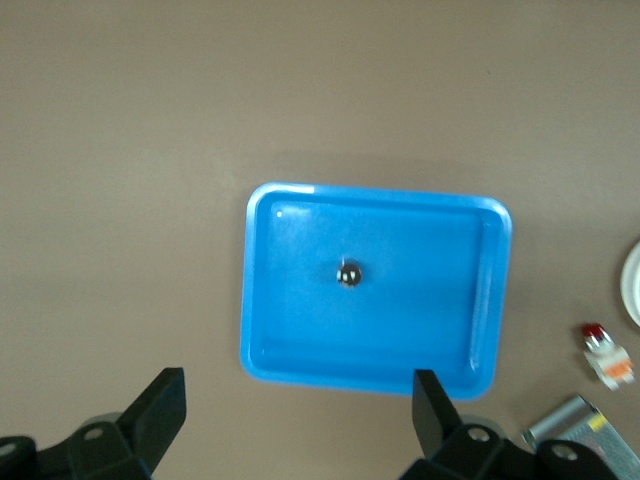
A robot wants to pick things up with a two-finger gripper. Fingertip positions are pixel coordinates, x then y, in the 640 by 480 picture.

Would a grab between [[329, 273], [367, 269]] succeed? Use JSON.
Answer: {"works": true}

